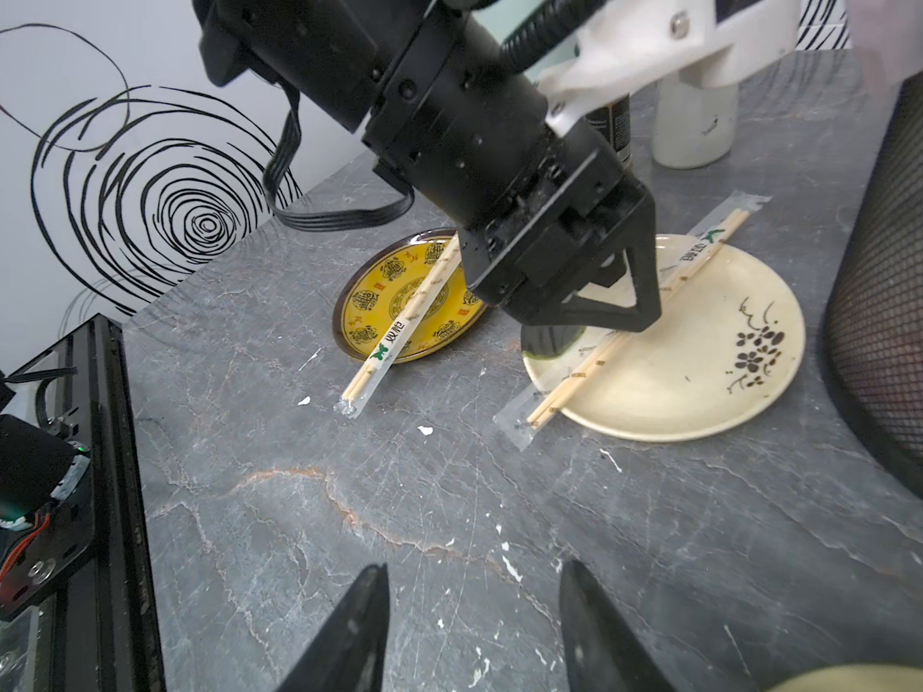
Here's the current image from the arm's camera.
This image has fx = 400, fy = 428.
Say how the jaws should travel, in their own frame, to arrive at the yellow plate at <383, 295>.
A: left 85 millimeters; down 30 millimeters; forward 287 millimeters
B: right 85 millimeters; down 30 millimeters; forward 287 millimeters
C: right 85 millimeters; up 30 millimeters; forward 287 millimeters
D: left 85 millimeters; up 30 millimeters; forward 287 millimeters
A
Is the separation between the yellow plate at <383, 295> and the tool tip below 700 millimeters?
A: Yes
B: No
A
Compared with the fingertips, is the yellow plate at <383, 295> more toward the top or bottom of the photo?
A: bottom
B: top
B
